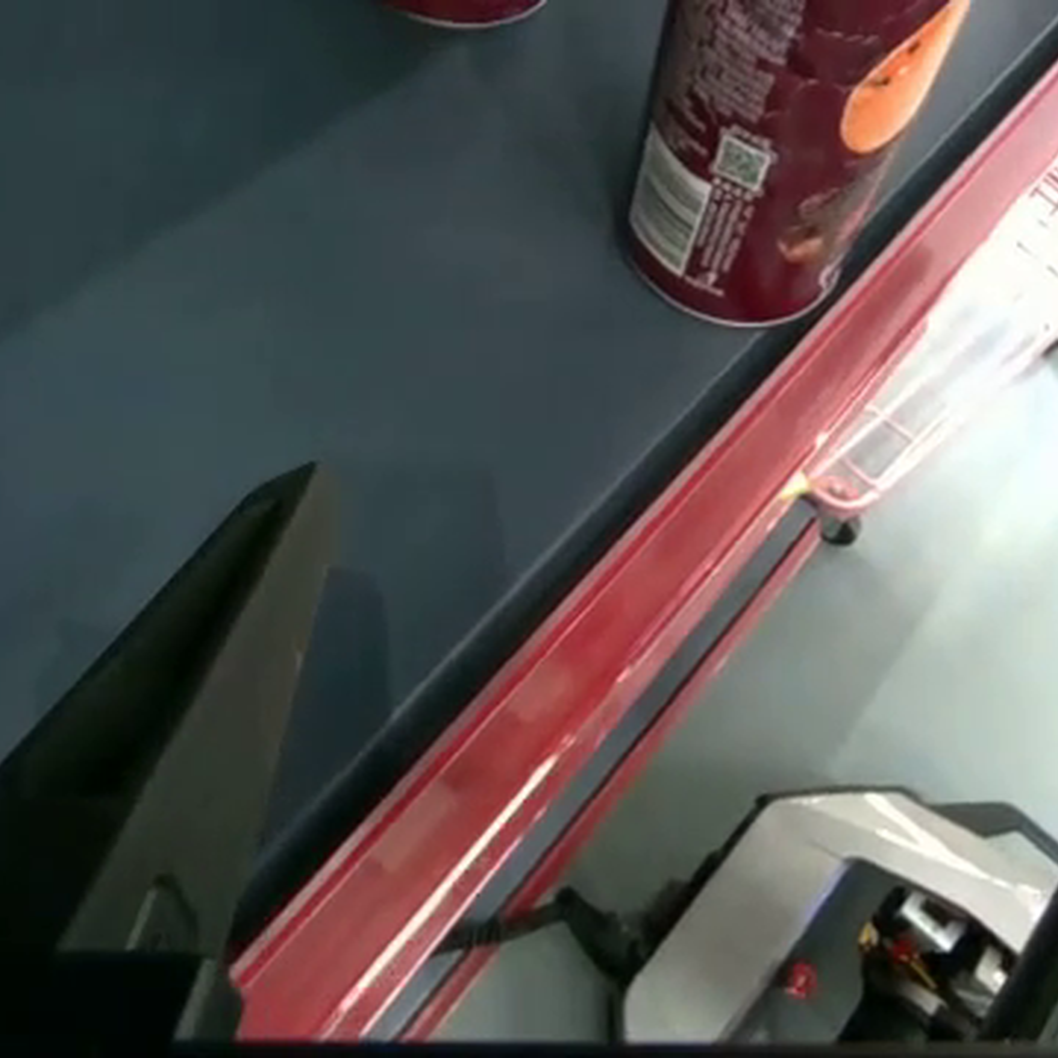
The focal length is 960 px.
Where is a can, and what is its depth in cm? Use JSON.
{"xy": [794, 77], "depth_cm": 20.0}
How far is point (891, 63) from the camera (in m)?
0.198
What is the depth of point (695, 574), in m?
0.268
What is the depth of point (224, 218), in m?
0.253
